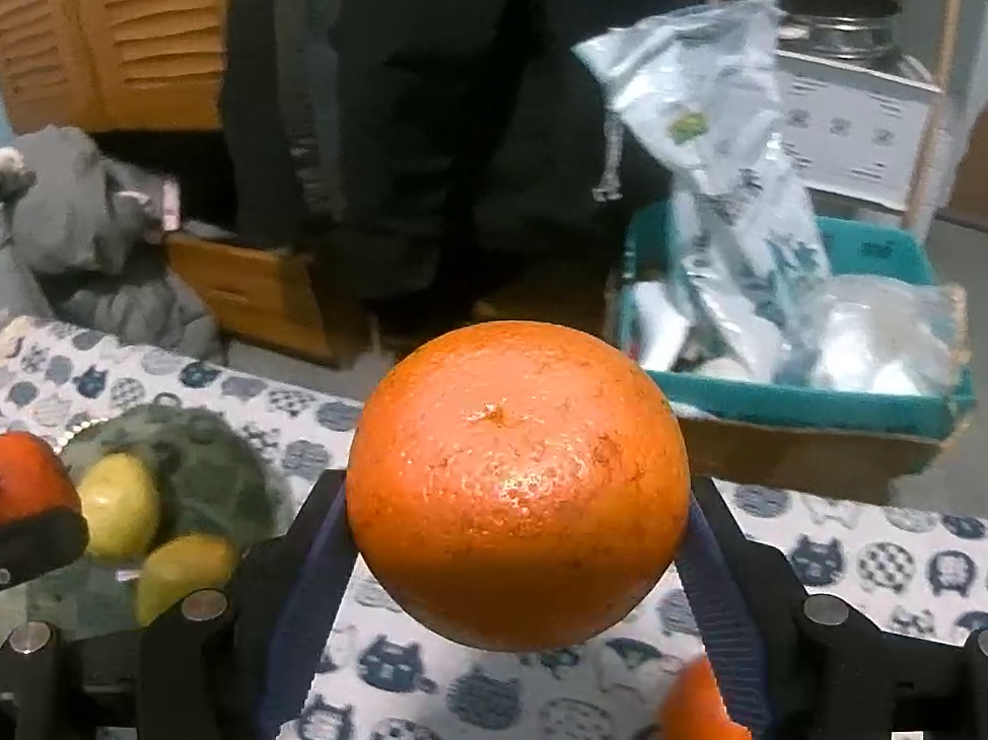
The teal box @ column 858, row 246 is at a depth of 66 cm.
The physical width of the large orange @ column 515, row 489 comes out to 6 cm.
